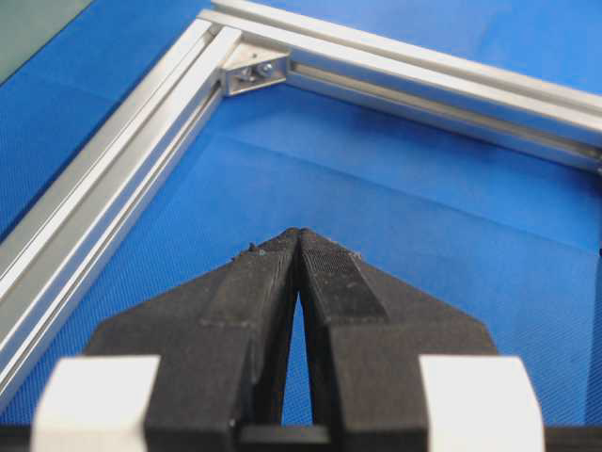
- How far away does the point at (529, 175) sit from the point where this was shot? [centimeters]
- 30.6 cm.
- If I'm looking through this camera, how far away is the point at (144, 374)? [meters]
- 0.067 m.
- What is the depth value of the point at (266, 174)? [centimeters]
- 29.9 cm.
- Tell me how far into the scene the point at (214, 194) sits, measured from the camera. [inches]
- 11.4 in.
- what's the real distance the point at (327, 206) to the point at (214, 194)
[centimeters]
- 5.5 cm.
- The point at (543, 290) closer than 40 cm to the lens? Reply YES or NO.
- YES.
